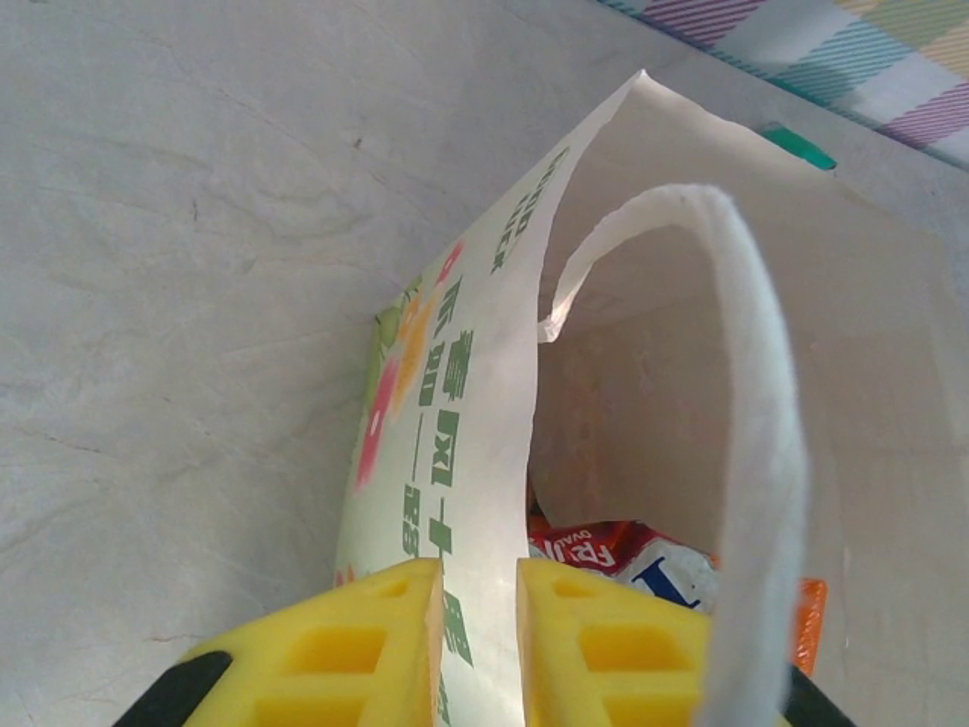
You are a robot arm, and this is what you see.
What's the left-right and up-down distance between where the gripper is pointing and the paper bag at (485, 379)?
0.1 in right / 0.2 in up

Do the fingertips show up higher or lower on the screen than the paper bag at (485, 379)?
Lower

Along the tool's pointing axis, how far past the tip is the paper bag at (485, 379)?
Approx. 2.4 in

